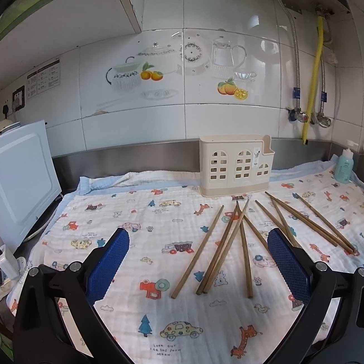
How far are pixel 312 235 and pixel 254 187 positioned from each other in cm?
20.3

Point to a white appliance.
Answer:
(14, 182)

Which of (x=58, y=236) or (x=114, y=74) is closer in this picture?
(x=58, y=236)

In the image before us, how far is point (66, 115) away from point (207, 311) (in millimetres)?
622

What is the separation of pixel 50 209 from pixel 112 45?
1.682 feet

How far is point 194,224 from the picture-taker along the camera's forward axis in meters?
0.337

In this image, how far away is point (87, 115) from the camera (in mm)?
453

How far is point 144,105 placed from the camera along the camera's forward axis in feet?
1.514

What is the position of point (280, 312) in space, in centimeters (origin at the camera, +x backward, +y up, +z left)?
(-15.0, -17.3, -12.3)

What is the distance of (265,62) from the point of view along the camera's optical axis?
41.2 centimetres

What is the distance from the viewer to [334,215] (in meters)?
0.294

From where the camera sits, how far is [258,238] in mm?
282

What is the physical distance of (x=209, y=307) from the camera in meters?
0.180

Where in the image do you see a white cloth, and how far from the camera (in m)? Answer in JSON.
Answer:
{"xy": [140, 213], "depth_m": 0.380}

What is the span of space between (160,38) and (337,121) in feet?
2.496

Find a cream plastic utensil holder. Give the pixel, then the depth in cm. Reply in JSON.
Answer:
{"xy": [235, 165], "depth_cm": 39.1}

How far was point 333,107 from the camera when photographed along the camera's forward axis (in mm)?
473

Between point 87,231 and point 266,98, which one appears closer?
point 87,231

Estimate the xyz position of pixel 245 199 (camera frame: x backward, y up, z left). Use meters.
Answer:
(-0.401, -0.043, -0.155)

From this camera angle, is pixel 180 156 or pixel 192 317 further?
pixel 180 156
